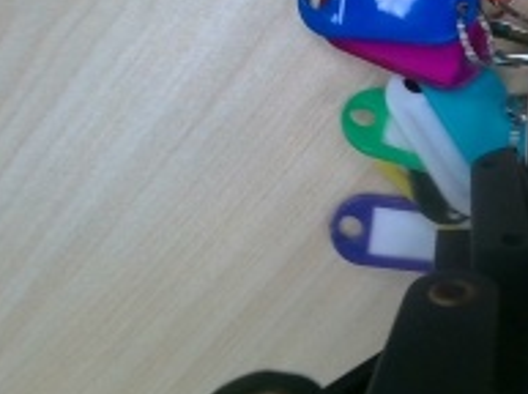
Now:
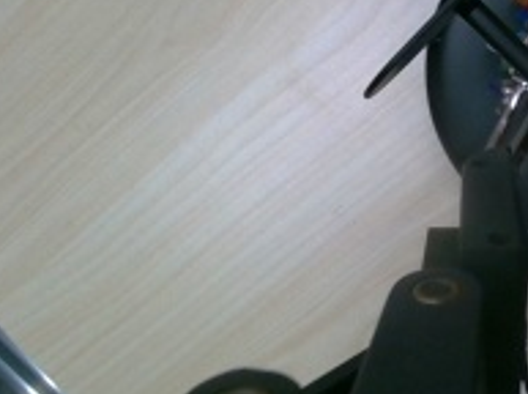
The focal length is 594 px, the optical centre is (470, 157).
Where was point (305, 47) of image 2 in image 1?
out of view
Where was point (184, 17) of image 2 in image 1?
out of view
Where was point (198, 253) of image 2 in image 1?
out of view
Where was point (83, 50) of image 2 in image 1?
out of view
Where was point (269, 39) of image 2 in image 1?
out of view
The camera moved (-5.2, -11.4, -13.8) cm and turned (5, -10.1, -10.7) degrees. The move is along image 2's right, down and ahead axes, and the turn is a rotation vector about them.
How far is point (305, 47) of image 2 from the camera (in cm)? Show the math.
In image 1: out of view, so can't triangulate
Estimated depth: about 29.3 cm
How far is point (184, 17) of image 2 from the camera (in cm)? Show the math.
In image 1: out of view, so can't triangulate
Estimated depth: about 29.3 cm
